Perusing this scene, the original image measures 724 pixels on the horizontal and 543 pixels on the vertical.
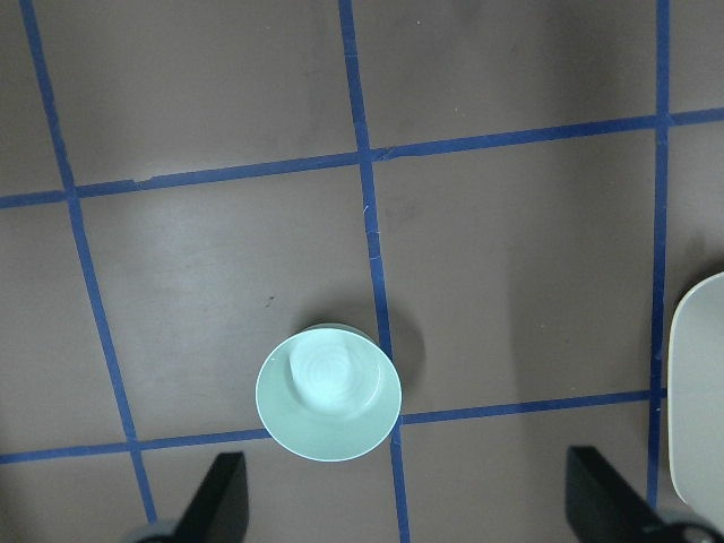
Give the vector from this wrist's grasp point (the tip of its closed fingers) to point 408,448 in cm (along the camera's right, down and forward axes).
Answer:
(3.0, 10.7, 32.9)

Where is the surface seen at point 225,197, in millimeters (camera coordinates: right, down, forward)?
(-114, -61, 433)

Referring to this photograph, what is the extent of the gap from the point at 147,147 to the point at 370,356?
25.3 cm

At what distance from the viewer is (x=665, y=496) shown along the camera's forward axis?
49.8 cm

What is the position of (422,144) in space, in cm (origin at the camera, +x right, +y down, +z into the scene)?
(4.6, -10.2, 41.9)

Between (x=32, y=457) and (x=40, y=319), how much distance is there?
0.143 m

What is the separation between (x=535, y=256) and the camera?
0.441 meters

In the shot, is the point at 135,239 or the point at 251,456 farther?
the point at 251,456

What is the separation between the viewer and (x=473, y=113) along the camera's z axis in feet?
1.355

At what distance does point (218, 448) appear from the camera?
492 mm

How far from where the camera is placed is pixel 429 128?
1.366 feet

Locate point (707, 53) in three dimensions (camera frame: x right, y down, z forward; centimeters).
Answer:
(26.2, -16.7, 39.9)

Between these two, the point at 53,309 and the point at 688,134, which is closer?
the point at 688,134

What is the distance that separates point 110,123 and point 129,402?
0.807ft

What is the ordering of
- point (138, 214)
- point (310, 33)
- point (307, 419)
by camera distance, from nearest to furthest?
point (310, 33)
point (138, 214)
point (307, 419)

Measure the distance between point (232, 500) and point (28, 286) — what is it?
41.7 centimetres

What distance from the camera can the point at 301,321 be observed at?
45.9 cm

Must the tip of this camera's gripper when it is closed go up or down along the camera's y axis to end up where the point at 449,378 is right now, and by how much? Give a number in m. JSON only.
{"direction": "down", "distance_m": 0.038}

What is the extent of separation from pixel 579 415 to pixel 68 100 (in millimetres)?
510

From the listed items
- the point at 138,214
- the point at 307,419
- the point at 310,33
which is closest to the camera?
the point at 310,33

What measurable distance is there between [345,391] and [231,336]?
113mm

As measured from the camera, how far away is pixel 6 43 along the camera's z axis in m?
0.405

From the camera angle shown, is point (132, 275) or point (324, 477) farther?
point (324, 477)

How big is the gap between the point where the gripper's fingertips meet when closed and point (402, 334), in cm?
30.1

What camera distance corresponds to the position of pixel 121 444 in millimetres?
493

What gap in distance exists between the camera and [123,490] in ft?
1.659

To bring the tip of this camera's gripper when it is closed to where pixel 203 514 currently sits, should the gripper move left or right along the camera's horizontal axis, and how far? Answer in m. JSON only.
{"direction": "left", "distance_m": 0.047}
